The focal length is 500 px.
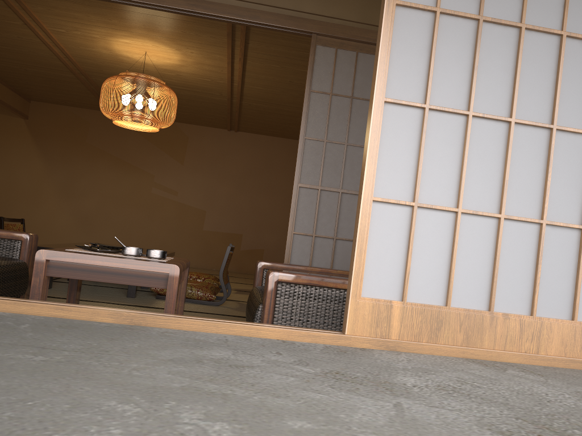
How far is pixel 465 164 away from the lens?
1466 millimetres

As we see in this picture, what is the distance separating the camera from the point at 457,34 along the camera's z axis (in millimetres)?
3376

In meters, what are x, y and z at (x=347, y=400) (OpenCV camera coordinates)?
(0.10, 0.31, 0.89)

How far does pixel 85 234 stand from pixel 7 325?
8005 millimetres

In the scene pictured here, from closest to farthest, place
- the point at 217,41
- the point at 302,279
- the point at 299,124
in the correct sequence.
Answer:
1. the point at 302,279
2. the point at 217,41
3. the point at 299,124

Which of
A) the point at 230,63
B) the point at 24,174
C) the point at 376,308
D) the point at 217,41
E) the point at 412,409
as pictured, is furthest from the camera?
the point at 24,174

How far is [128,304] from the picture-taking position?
13.1 ft

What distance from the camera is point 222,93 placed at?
668 cm

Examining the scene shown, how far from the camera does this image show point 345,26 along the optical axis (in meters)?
3.11

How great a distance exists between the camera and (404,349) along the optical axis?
4.66ft

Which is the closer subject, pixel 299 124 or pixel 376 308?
pixel 376 308

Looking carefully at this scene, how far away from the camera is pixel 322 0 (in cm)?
317

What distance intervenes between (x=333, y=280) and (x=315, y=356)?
710 millimetres

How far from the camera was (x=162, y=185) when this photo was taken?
8781 millimetres

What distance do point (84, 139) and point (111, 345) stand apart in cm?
837

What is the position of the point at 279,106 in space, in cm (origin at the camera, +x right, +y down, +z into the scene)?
(-16, -169, 698)

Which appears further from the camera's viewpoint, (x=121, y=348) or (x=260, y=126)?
(x=260, y=126)

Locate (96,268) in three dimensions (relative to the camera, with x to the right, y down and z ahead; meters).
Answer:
(-0.75, 0.16, 1.95)

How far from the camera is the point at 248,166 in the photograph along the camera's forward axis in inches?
353

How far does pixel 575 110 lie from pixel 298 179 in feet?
6.34

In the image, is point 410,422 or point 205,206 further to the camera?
point 205,206

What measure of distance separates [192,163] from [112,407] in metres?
8.38

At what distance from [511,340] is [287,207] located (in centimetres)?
765
